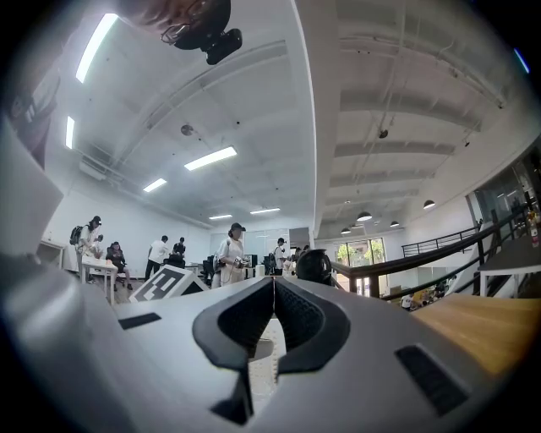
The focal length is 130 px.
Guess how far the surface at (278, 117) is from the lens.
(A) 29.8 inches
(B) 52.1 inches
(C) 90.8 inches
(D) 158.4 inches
C
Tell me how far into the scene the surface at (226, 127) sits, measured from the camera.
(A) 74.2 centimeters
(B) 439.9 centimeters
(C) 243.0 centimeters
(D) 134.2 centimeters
C
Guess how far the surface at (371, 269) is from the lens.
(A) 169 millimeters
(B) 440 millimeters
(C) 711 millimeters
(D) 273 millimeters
C
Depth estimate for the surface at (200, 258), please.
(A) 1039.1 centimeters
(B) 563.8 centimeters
B
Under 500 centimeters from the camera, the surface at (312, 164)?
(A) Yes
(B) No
A
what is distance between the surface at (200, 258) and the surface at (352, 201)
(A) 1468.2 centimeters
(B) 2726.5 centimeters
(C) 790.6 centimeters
C
